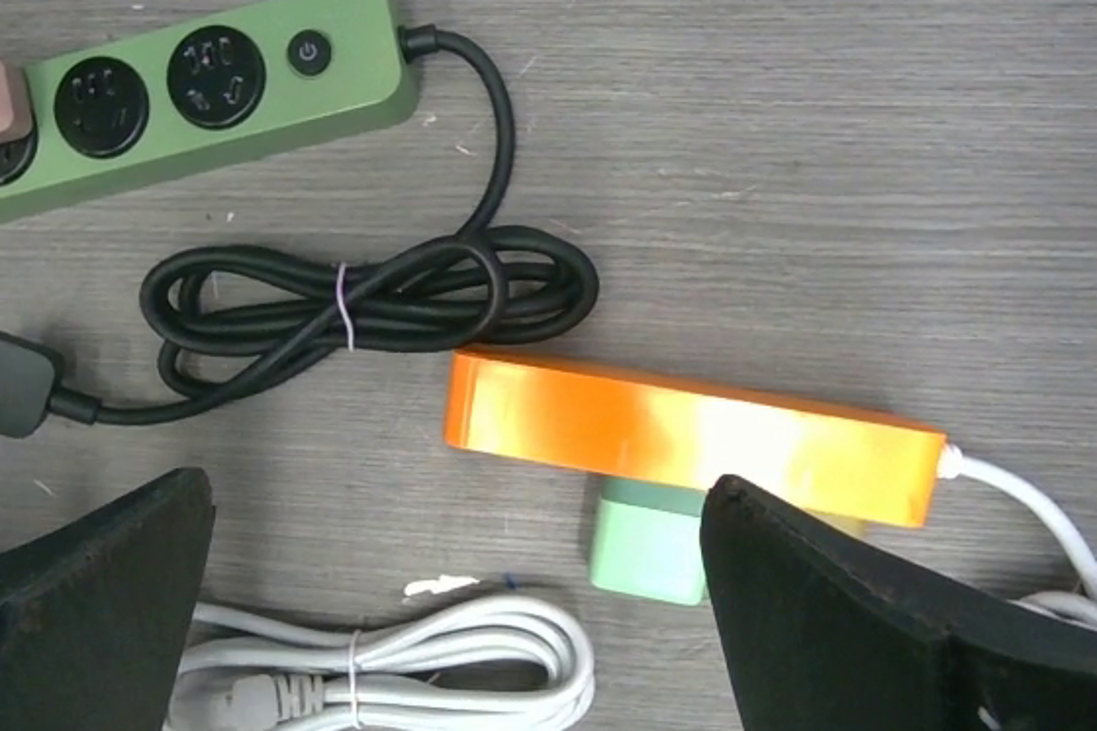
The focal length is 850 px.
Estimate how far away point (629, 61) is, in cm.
31.0
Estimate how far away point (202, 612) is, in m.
0.34
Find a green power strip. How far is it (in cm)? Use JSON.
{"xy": [265, 79], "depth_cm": 29.8}
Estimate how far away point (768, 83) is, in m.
0.30
